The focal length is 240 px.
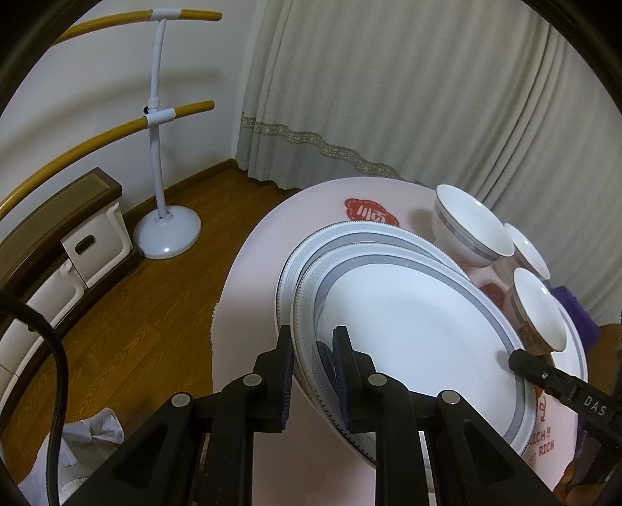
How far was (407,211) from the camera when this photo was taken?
40.3 cm

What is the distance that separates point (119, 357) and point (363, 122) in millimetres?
1617

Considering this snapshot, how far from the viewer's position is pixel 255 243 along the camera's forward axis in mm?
249

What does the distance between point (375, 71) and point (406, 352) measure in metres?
1.341

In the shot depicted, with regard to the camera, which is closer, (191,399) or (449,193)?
(191,399)

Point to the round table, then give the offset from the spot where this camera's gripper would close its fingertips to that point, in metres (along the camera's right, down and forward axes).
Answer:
[249,311], offset (-0.047, 0.002, 0.066)

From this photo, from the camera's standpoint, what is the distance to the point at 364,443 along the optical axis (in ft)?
0.261

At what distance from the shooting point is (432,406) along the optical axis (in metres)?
0.063

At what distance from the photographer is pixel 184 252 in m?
1.163

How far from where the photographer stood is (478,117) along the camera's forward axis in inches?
31.71

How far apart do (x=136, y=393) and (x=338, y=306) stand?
3.148ft

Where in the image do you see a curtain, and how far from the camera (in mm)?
(389, 97), 1000 mm

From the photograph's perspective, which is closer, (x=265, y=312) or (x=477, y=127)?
(x=265, y=312)

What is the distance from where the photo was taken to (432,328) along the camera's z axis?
17.1 centimetres

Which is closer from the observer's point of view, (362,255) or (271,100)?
(362,255)

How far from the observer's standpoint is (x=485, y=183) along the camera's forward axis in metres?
0.937

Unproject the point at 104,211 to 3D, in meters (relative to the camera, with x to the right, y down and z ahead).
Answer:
(-0.797, -0.220, 0.715)

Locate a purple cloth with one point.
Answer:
(572, 308)

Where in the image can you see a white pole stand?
(156, 136)

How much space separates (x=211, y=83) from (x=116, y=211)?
0.915 metres

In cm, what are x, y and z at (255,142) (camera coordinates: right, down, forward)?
(-36.1, -87.2, 156.3)
